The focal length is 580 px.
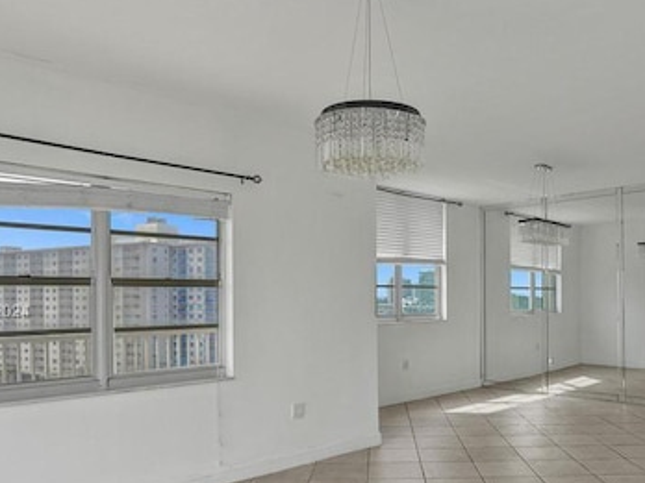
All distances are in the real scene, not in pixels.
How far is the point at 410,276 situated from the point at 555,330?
3363mm

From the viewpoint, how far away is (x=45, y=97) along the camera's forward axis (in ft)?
11.2

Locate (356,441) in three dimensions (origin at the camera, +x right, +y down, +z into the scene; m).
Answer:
(0.29, 1.64, 4.54)

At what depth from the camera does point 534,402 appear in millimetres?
6464

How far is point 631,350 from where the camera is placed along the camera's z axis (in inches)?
342

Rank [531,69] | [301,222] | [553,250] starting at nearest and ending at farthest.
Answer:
[531,69], [301,222], [553,250]

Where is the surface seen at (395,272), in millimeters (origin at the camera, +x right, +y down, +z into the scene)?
(867, 382, 6607)

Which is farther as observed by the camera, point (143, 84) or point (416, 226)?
point (416, 226)

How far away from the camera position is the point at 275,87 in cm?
368

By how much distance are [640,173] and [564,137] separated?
1740 mm

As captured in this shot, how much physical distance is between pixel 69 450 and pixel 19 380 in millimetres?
476

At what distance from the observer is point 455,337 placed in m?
7.16

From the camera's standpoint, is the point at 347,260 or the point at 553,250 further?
the point at 553,250

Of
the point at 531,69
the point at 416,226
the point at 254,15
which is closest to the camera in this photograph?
the point at 254,15

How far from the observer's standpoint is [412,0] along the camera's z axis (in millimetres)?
2604

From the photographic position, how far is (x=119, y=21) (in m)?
2.89

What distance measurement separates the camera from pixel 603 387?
7.09 metres

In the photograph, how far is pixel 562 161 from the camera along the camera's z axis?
17.8 feet

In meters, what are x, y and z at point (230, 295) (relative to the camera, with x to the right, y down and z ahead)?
(-0.60, 0.38, 3.97)

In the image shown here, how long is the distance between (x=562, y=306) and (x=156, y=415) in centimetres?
716

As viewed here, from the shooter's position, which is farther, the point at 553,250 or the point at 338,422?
the point at 553,250

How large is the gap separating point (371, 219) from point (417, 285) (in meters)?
2.20

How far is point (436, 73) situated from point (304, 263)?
1691 millimetres
